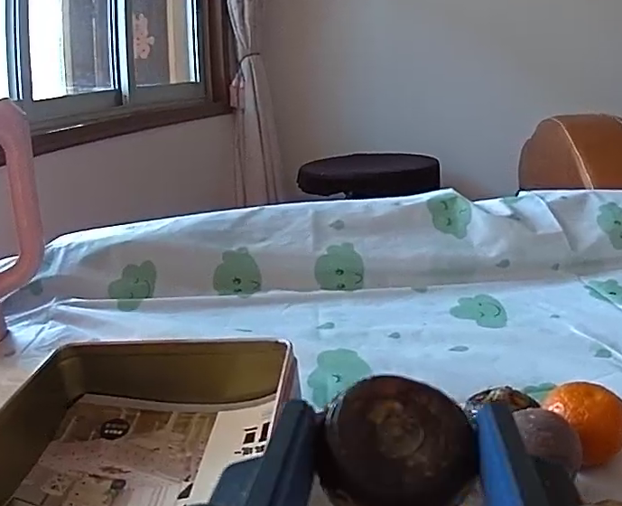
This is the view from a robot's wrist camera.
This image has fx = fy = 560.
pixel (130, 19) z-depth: 1.78 meters
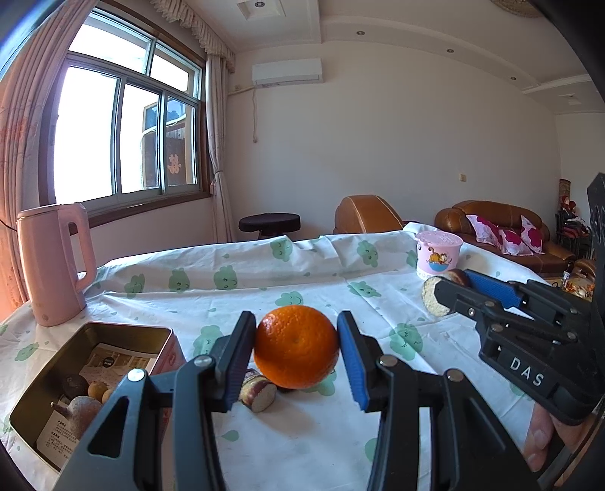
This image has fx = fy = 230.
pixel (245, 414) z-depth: 0.16 meters
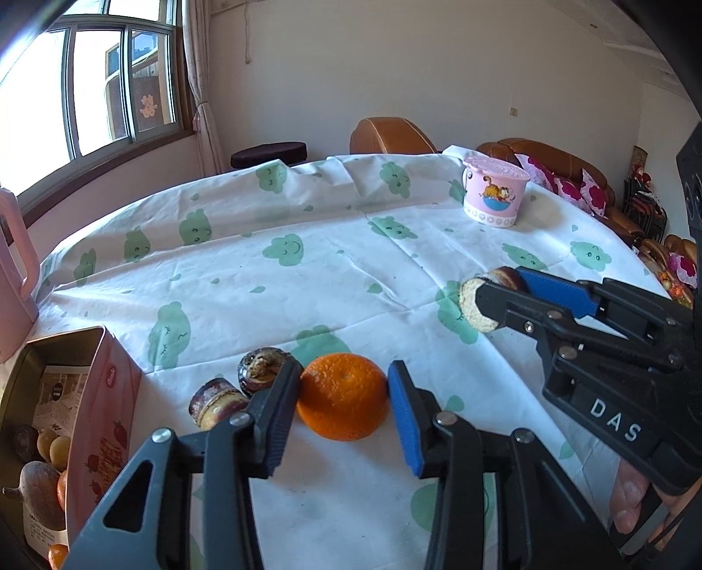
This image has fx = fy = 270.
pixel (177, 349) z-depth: 0.17 meters
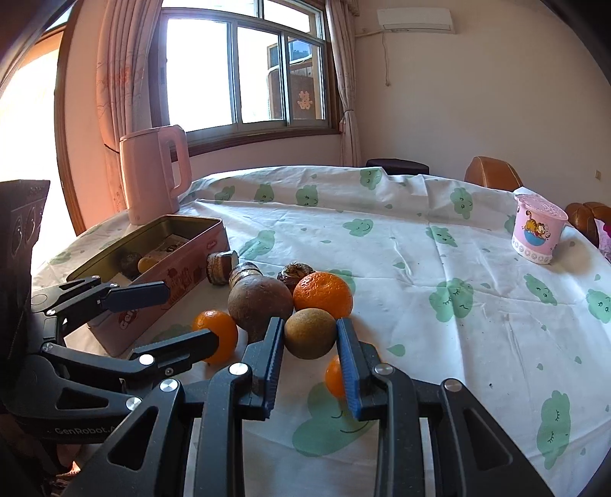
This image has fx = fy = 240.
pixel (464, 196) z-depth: 0.33 meters
